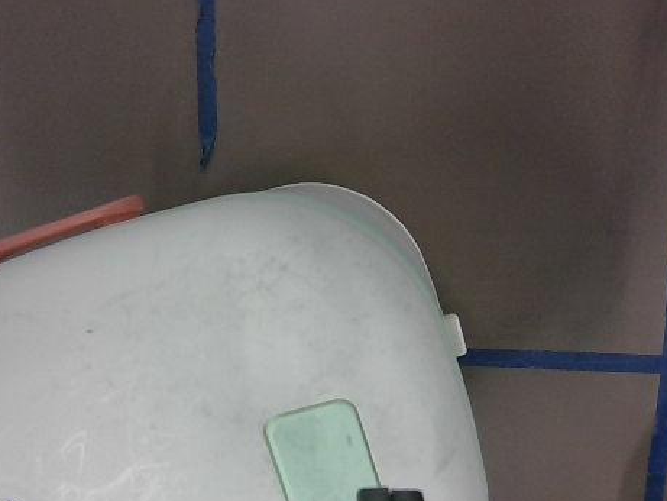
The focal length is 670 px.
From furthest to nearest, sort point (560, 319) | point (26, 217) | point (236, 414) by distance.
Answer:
point (26, 217) → point (560, 319) → point (236, 414)

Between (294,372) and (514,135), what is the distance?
0.689 feet

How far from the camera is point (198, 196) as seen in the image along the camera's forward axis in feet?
1.195

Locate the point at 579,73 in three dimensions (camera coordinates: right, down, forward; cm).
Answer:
(11.9, -8.5, 32.9)

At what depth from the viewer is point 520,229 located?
34.3 centimetres

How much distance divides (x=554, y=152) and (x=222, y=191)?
0.172 metres

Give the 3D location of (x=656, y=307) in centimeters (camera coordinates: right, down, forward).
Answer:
(16.4, 2.9, 34.0)

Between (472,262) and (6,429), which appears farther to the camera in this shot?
(472,262)

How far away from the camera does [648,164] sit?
1.084 ft

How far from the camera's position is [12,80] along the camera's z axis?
36.8 centimetres

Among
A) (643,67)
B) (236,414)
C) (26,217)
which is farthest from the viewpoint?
(26,217)

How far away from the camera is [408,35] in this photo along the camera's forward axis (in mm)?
337

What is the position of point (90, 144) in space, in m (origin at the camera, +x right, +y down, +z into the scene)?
(-0.131, -0.057, 0.368)

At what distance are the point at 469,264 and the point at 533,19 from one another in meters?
0.122

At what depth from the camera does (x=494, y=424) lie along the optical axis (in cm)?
36.0

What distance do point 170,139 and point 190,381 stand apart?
0.212 m

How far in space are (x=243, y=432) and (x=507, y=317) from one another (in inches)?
8.21

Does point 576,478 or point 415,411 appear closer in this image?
point 415,411

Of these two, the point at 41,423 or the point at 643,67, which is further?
the point at 643,67

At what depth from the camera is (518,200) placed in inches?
13.43

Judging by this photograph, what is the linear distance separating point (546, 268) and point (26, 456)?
0.840 ft

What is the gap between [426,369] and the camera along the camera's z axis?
18.2 cm

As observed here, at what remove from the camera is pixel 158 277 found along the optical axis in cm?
17.8
